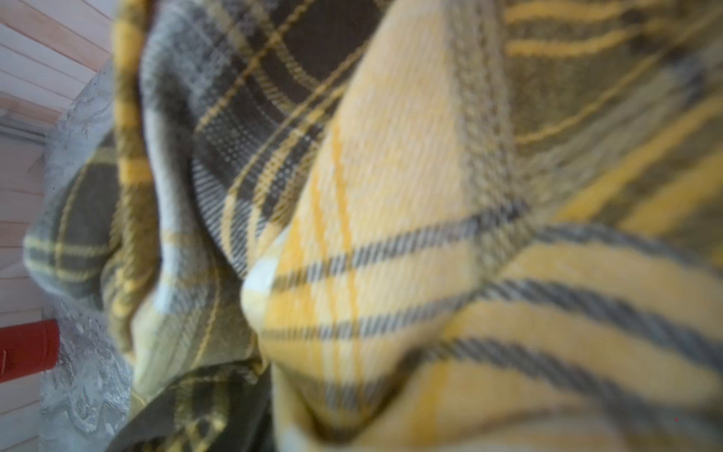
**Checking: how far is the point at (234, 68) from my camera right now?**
Around 5.8 centimeters.

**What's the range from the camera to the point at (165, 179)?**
Maybe 6.3 centimeters.

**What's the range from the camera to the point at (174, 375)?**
The camera is 8.0 centimeters from the point at (174, 375).

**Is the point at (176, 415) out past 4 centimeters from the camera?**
yep

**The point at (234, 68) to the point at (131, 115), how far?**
They're about 2.7 centimeters apart.

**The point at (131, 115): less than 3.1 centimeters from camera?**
nope

